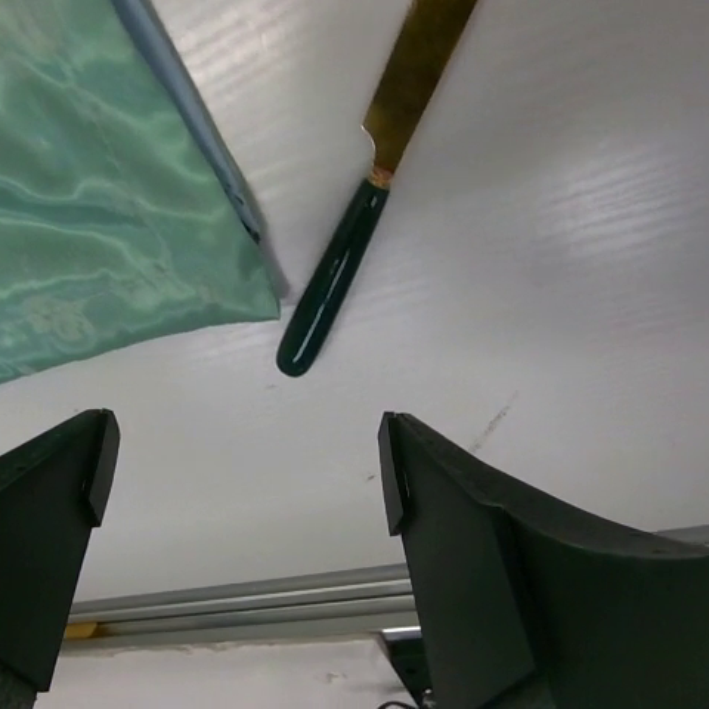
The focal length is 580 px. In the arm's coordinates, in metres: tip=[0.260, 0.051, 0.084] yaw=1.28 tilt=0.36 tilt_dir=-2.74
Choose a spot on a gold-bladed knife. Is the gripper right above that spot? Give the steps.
Gold-bladed knife: at (435, 22)
Going straight down, the gripper lands at: (301, 293)
Offset right in the picture ~ 0.034 m
Offset up in the picture ~ 0.086 m
Picture right, in the arm's axes = (cos(yaw), sin(yaw)) = (cos(1.28), sin(1.28)) = (0.287, 0.958)
Picture up, in the arm's axes = (-sin(yaw), cos(yaw)) = (-0.958, 0.287)
Move = offset right * picture right + offset up * picture up = 0.034 * (0.287, 0.958) + 0.086 * (-0.958, 0.287) = (-0.073, 0.057) m
Goal = tip + move = (0.260, 0.051) + (-0.073, 0.057) = (0.187, 0.108) m
Length of the move = sqrt((-0.073)**2 + 0.057**2) = 0.093 m
Lined up (within 0.02 m)? 0.093 >= 0.02, so no
